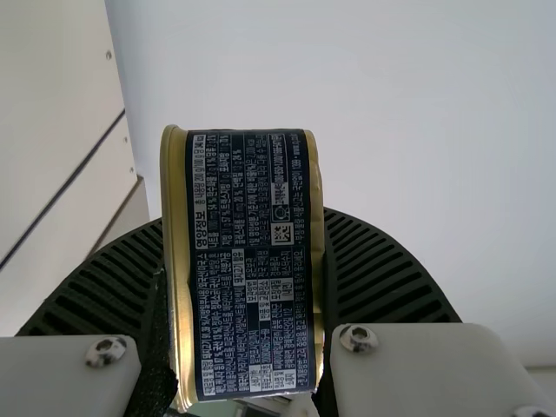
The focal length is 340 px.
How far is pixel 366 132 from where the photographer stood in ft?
2.295

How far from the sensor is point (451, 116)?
652 millimetres

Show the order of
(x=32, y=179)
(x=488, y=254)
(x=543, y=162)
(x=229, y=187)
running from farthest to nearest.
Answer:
(x=488, y=254), (x=543, y=162), (x=32, y=179), (x=229, y=187)

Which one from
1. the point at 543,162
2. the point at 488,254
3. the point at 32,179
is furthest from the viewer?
the point at 488,254

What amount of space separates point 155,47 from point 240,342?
68.4cm

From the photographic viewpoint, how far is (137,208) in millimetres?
1041

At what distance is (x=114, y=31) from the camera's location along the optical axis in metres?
0.638

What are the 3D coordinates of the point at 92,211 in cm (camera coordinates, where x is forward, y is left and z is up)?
(80.3, 44.3, -2.0)

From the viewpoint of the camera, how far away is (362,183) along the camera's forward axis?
0.790 meters

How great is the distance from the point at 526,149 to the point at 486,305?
567mm

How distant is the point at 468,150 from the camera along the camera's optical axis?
2.275 ft

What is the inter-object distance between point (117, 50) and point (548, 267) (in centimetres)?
115.0

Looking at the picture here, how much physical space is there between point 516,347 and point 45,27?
151.7 cm

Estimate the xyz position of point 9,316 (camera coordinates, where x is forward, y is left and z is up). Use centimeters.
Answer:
(63.4, 50.7, -21.5)

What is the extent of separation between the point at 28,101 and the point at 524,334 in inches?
56.47

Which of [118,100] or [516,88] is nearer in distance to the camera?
[516,88]

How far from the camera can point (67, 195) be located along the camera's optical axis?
26.49 inches

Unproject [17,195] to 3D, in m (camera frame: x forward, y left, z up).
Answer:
(0.543, 0.422, 0.012)

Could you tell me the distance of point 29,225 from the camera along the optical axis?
1.966 ft

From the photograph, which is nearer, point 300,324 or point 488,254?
point 300,324

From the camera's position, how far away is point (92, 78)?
0.604 m

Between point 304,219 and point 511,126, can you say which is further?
point 511,126

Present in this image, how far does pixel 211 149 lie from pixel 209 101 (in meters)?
0.660
